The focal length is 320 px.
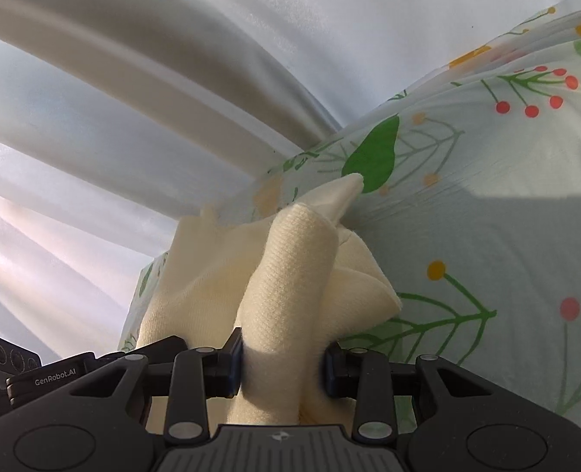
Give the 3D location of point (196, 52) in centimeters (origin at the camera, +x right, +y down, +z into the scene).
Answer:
(-10.4, -21.0, 31.3)

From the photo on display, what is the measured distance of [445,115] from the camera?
238mm

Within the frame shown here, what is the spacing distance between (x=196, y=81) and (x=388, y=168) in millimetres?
244

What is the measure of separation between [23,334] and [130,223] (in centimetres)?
42.8

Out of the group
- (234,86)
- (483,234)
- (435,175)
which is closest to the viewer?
(483,234)

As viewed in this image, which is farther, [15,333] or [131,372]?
[15,333]

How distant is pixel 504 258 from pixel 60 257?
855 mm

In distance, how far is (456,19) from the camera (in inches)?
9.94

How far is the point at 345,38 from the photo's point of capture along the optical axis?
0.293 meters

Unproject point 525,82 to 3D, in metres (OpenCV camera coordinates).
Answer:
(0.185, -0.125, 0.182)

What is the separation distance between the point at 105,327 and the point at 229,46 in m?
0.754

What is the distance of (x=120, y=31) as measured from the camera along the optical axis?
0.886 ft

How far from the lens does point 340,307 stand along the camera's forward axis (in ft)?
0.387

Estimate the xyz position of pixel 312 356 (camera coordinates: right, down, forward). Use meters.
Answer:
(0.008, 0.043, 0.111)

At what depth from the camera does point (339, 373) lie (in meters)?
0.093

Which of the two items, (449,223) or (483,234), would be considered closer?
(483,234)

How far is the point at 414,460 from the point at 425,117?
10.74 inches

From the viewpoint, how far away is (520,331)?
132 mm

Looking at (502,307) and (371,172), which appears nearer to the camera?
(502,307)

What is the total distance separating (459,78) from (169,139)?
1.179 ft

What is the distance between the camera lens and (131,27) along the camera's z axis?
10.65 inches

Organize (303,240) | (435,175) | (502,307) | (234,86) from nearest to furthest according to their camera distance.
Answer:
(303,240) → (502,307) → (435,175) → (234,86)

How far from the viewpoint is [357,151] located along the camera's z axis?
1.000ft
